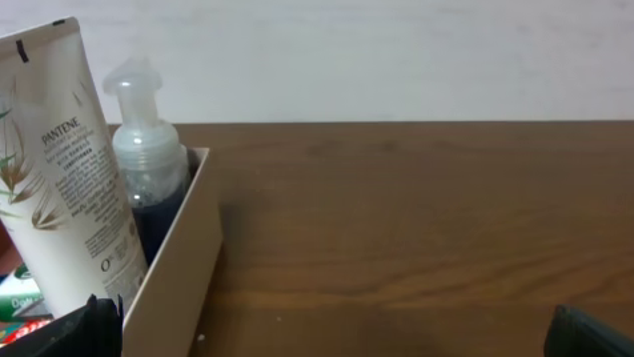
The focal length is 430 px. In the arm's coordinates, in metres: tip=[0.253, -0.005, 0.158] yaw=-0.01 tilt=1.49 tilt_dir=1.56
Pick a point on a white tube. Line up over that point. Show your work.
White tube: at (11, 88)
Where the gripper would land: below the picture
Offset right in the picture ≈ -0.121 m
Offset up in the picture ≈ 0.092 m
Picture right, in the arm's axes = (cos(yaw), sin(yaw)) = (cos(-0.01), sin(-0.01)) = (1.000, -0.010)
Picture up, in the arm's axes = (-sin(yaw), cos(yaw)) = (0.010, 1.000)
Move = offset right × picture right + offset up × picture up = -0.121 × (1.000, -0.010) + 0.092 × (0.010, 1.000) = (-0.120, 0.093) m
New position = tip + move = (0.253, -0.005) + (-0.120, 0.093) = (0.133, 0.088) m
Length of the move = √((-0.120)² + 0.093²) = 0.152 m
Lined up before moving (within 0.02 m)? 0.152 ≥ 0.02, so no
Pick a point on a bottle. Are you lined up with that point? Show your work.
Bottle: at (151, 153)
Where the gripper would land: below the picture
Offset right in the picture ≈ -0.120 m
Offset up in the picture ≈ 0.184 m
Picture right, in the arm's axes = (cos(yaw), sin(yaw)) = (cos(-0.01), sin(-0.01)) = (1.000, -0.010)
Picture up, in the arm's axes = (-sin(yaw), cos(yaw)) = (0.010, 1.000)
Move = offset right × picture right + offset up × picture up = -0.120 × (1.000, -0.010) + 0.184 × (0.010, 1.000) = (-0.118, 0.185) m
New position = tip + move = (0.253, -0.005) + (-0.118, 0.185) = (0.135, 0.180) m
Length of the move = √((-0.118)² + 0.185²) = 0.219 m
Lined up (within 0.02 m)? 0.219 ≥ 0.02, so no
